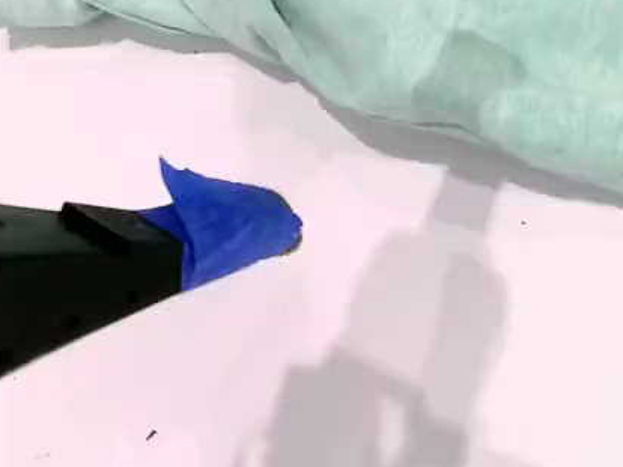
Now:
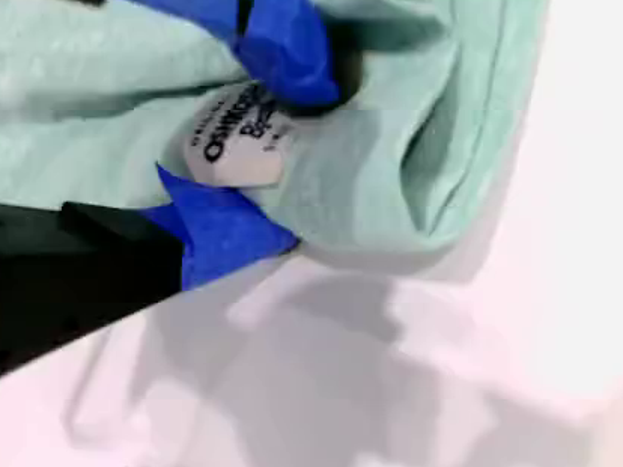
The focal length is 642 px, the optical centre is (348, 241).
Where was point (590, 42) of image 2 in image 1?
out of view
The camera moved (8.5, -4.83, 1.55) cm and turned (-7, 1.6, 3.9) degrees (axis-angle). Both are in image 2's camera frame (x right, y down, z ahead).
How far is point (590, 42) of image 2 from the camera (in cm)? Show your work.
Match in image 1: out of view, so can't triangulate
Depth by eye ~ 9.9 cm
